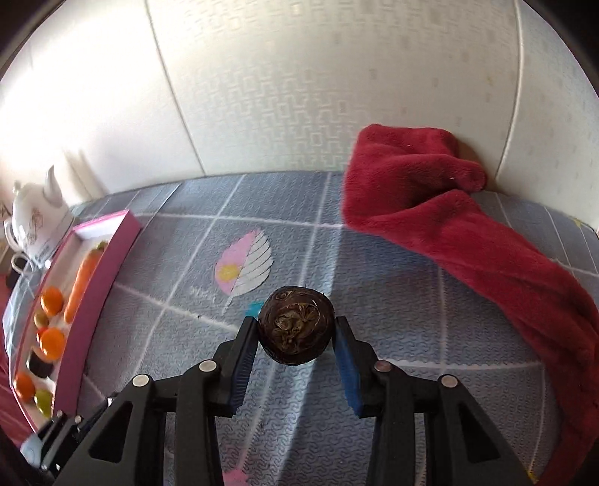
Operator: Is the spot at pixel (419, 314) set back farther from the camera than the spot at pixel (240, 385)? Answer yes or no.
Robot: yes
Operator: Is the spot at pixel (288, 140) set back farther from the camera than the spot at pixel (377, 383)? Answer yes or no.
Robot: yes
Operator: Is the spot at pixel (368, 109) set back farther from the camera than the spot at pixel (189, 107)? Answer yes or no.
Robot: no
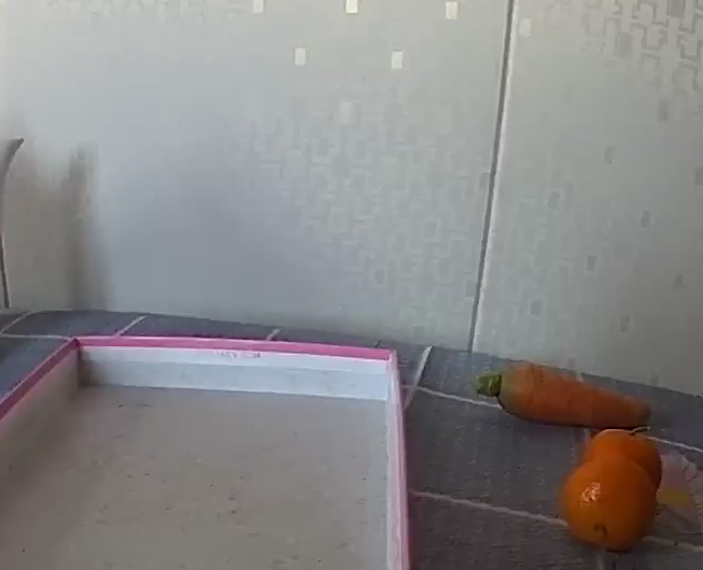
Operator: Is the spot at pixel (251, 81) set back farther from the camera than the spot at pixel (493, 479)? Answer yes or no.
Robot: yes
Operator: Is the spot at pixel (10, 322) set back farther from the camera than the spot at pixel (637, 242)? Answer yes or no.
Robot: yes
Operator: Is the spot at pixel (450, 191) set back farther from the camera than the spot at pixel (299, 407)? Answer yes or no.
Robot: yes
